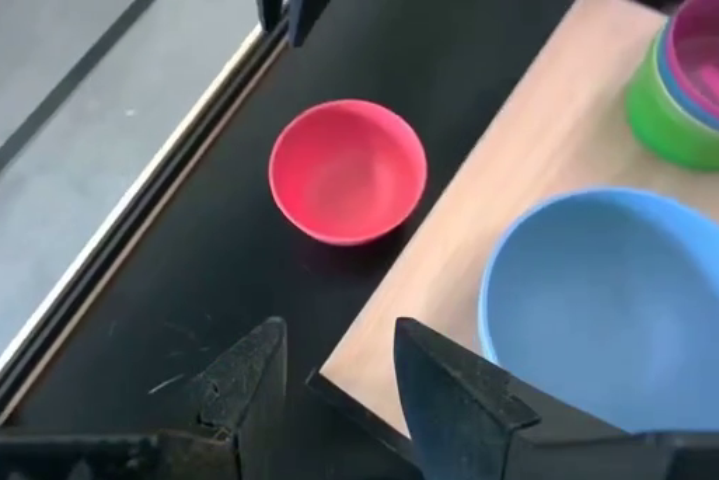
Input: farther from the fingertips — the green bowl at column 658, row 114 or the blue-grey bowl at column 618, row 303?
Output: green bowl
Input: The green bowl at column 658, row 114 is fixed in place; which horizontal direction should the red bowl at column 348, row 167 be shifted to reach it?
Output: right
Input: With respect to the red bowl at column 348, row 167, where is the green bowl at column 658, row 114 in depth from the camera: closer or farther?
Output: closer
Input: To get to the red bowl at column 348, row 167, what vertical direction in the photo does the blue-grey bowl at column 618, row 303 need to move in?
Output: up
